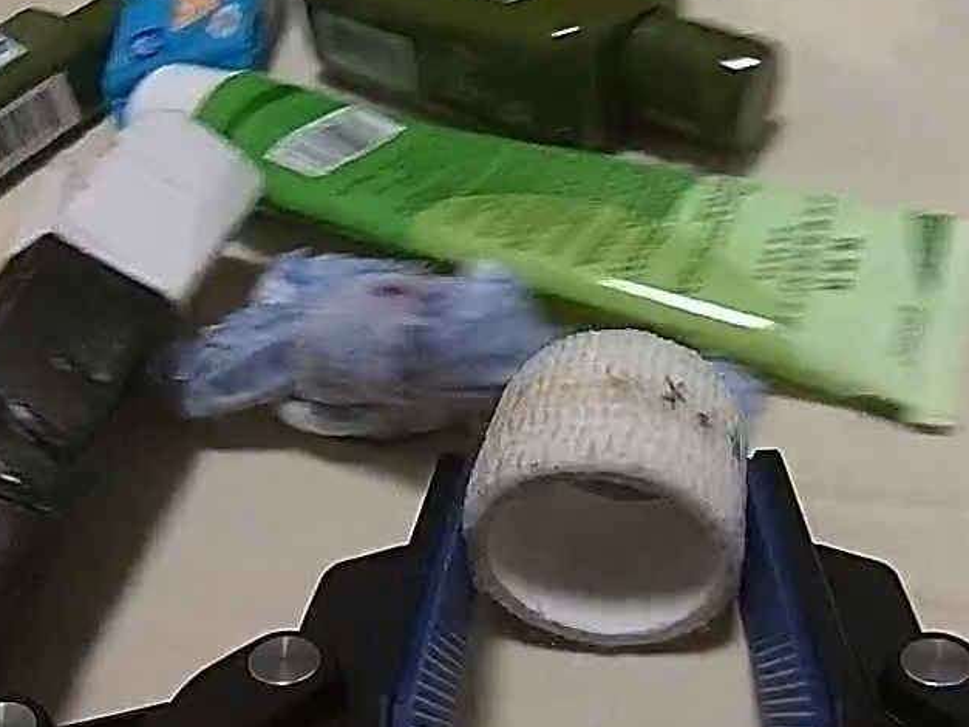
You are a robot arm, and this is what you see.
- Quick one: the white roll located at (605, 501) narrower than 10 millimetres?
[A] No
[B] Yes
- [A]
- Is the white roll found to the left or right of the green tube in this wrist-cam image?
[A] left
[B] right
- [A]
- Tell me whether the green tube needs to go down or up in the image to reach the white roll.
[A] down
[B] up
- [A]
